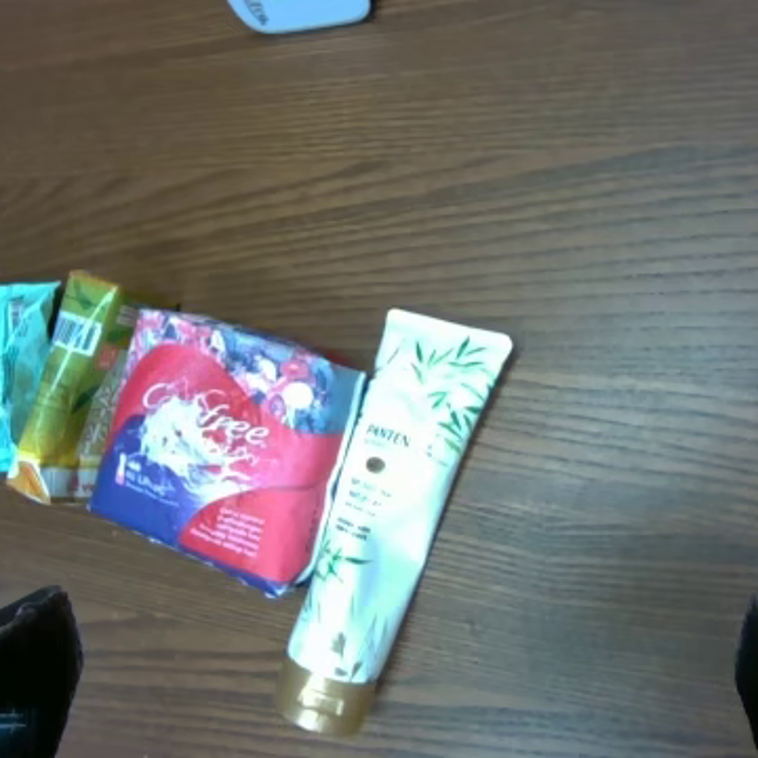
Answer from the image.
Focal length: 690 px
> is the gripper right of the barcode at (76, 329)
Yes.
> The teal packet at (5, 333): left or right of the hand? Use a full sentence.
To reach the teal packet at (5, 333), the hand has to go left.
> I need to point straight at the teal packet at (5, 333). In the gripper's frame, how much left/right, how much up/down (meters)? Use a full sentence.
The in-plane displacement from the gripper axis to the teal packet at (5, 333) amounts to 0.268 m to the left and 0.091 m down.
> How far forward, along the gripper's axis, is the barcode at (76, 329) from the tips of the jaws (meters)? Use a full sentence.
To be level with the barcode at (76, 329), the gripper must still advance 0.286 m.
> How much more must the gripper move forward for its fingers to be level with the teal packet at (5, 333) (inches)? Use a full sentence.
Counting only the direction the gripper points, the teal packet at (5, 333) is ahead of the jaw tips by 13.7 in.
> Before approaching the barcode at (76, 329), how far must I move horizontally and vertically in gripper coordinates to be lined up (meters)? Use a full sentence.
To center the barcode at (76, 329) on the tool axis, the gripper moves 0.186 m to the left and 0.064 m down.
